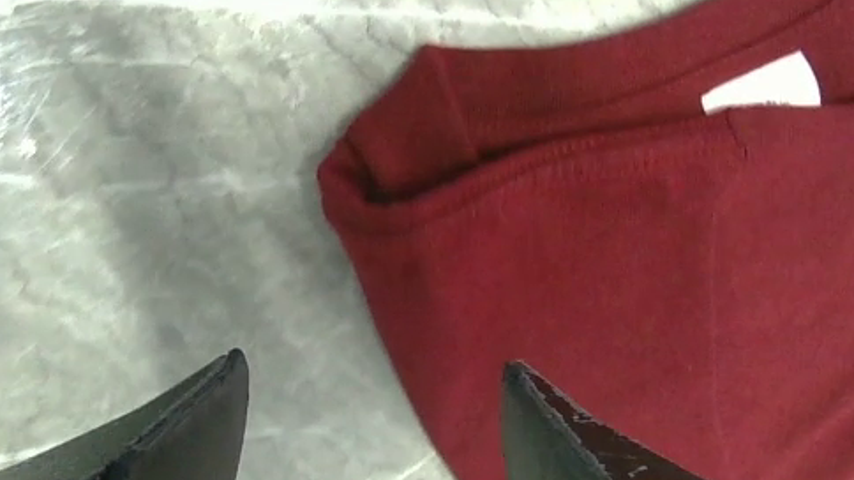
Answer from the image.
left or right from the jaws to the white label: Right
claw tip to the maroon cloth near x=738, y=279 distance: 0.124 meters
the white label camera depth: 0.187 meters
